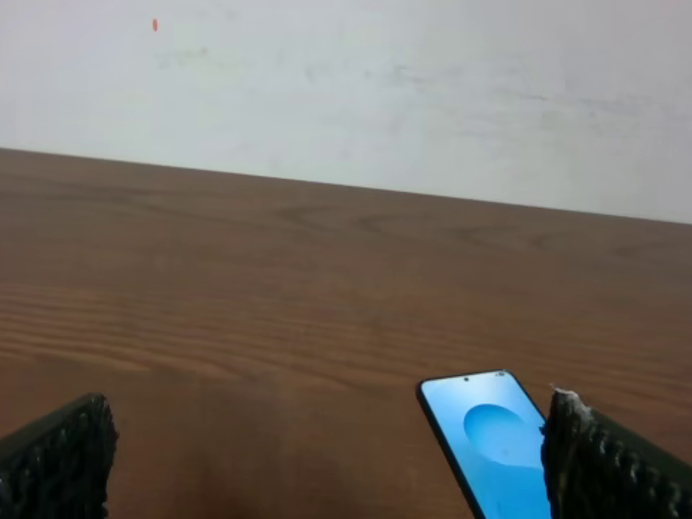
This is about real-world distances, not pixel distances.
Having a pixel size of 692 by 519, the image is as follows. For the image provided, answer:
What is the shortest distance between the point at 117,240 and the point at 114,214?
0.053m

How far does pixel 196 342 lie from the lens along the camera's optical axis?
337mm

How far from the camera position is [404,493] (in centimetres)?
25.9

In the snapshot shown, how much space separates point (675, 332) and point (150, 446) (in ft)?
1.449

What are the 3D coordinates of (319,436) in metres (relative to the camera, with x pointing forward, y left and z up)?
(0.283, 0.016, -0.107)

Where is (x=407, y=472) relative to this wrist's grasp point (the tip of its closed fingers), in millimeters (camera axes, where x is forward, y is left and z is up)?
(175, -38, -89)

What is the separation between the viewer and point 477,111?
22.45 inches

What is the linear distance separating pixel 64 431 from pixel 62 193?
1.665 feet

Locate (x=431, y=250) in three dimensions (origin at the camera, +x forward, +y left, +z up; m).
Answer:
(0.499, -0.090, 0.010)

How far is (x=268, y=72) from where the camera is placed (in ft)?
1.787

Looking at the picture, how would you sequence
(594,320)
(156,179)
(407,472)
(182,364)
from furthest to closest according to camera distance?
(156,179) > (594,320) > (182,364) > (407,472)

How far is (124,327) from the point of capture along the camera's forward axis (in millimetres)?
341

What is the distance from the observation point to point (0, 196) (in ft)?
1.578

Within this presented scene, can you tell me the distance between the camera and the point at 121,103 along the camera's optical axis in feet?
1.835

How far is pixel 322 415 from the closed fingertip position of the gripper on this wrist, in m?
0.212

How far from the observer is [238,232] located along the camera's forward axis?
478 millimetres

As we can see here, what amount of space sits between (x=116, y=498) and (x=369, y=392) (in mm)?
160

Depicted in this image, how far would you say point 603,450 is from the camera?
0.083 meters

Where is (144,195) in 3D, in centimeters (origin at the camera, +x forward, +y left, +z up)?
(52.4, 22.8, 7.3)

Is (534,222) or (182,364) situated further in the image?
(534,222)

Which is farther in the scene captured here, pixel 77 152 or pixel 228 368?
pixel 77 152

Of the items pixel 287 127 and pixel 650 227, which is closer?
pixel 287 127

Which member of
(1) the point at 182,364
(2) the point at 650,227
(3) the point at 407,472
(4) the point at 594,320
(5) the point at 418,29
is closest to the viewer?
(3) the point at 407,472

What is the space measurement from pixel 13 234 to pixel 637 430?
0.536 metres

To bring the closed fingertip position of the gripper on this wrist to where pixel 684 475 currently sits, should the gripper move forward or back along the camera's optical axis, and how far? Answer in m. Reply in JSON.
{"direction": "back", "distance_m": 0.028}

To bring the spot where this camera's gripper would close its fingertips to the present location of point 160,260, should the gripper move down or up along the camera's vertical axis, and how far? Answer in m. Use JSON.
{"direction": "up", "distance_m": 0.033}
